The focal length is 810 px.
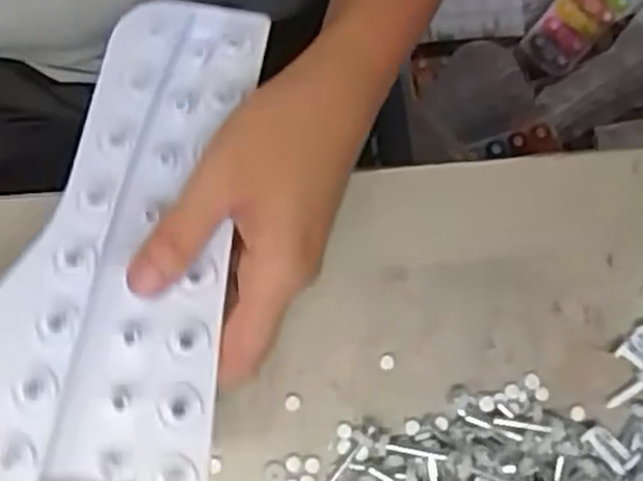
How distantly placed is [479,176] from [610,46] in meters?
0.694

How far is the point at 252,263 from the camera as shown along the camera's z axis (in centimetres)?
32.9

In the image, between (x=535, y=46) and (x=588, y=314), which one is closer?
(x=588, y=314)

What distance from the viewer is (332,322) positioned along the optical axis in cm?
40.8

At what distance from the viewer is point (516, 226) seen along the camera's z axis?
0.436 m

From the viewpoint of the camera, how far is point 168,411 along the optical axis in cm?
32.5

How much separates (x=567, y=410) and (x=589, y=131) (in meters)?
0.688

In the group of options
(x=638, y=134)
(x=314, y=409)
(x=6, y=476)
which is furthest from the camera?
(x=638, y=134)

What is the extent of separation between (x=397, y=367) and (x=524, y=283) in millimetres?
81

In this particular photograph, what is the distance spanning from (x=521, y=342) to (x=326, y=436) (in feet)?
0.366

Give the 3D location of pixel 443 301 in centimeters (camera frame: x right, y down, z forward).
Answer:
(6.2, 3.1, 42.4)

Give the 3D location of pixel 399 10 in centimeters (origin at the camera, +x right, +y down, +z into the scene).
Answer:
(3.4, -10.3, 36.2)

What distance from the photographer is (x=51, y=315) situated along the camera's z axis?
32.7cm

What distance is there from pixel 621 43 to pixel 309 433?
80.7 cm

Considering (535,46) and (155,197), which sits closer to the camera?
(155,197)

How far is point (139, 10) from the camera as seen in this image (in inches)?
14.24

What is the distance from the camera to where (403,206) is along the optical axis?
0.423 metres

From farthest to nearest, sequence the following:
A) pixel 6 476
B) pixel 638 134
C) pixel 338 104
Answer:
pixel 638 134, pixel 338 104, pixel 6 476

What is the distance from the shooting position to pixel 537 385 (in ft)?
1.381

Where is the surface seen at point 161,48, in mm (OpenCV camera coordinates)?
(-73, -88, 361)

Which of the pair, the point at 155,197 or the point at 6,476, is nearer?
the point at 6,476

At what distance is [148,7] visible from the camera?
36.2 cm

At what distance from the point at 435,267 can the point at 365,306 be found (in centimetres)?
4.4
